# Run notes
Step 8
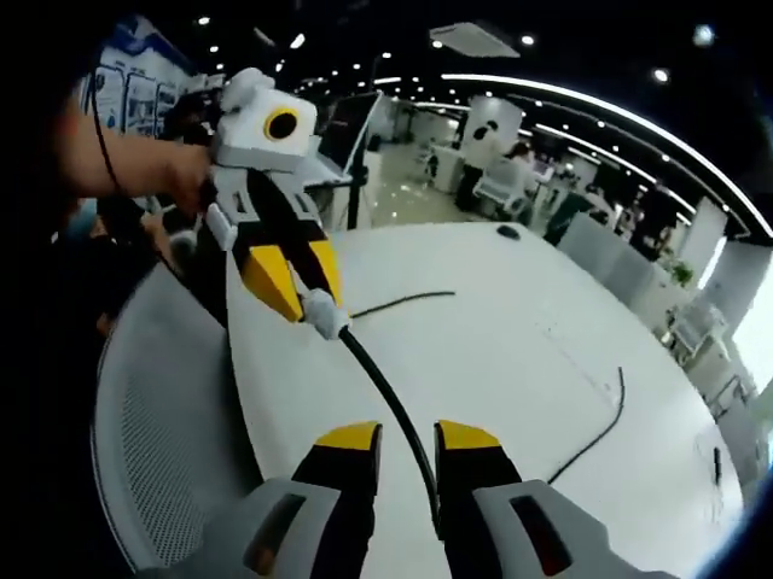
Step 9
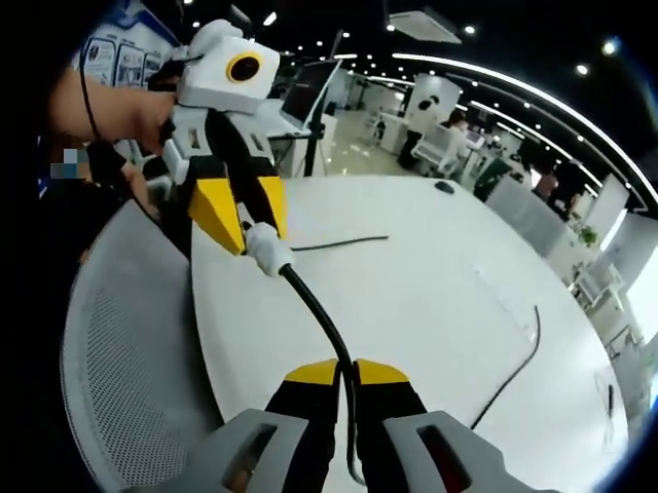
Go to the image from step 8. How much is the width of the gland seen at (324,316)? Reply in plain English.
Best guess: 1.9 cm.

